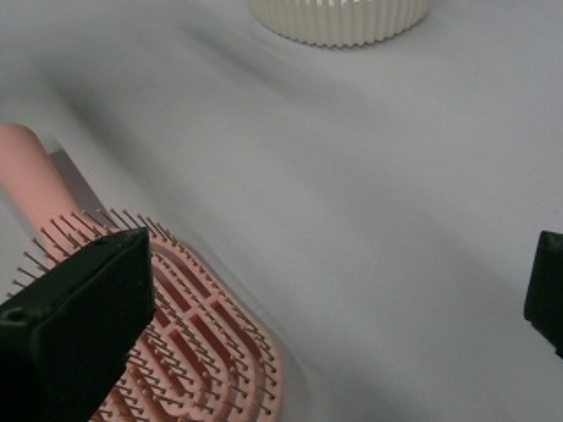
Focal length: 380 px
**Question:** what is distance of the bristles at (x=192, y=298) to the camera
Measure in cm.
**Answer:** 16.1 centimetres

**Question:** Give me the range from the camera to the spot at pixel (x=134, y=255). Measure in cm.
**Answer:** 7.4 centimetres

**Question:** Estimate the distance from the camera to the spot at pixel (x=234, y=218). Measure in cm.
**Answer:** 19.2 centimetres

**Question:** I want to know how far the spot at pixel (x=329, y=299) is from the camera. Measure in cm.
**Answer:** 16.0 centimetres

